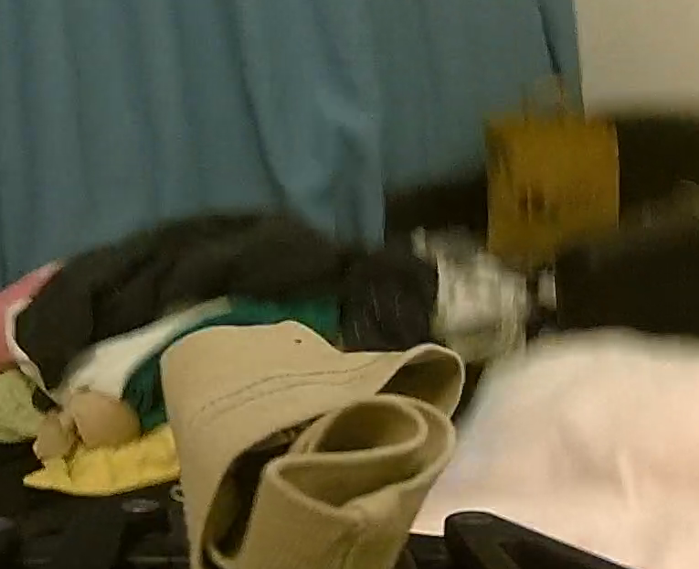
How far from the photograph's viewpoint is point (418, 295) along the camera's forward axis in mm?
1000

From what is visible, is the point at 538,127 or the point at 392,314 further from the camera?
the point at 538,127

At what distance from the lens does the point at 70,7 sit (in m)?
1.14

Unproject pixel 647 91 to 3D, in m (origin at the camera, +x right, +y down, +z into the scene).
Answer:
(0.769, -0.483, 1.558)

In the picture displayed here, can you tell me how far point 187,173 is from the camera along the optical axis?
1293mm

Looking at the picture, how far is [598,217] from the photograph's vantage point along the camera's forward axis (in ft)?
4.44

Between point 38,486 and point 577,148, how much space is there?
45.87 inches

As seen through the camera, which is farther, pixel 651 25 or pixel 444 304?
pixel 651 25

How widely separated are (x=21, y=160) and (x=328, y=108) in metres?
0.62

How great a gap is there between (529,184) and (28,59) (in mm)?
1015

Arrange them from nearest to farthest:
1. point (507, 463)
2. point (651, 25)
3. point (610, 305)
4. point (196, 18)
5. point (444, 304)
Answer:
1. point (507, 463)
2. point (610, 305)
3. point (444, 304)
4. point (196, 18)
5. point (651, 25)

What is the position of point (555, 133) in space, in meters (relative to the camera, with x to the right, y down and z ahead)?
(0.430, -0.309, 1.331)

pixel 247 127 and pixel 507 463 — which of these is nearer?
pixel 507 463

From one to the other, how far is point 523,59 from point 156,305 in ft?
4.00

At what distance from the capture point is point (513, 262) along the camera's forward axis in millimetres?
1289

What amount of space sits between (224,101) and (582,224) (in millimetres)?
772

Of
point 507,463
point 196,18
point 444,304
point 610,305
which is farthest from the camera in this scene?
point 196,18

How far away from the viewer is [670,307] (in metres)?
0.89

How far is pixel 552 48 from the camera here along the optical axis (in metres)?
1.70

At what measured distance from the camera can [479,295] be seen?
1076 mm

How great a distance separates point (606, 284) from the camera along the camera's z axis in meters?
0.85

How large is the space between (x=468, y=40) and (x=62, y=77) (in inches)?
37.07

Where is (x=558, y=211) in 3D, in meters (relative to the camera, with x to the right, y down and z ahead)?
(0.439, -0.152, 1.363)
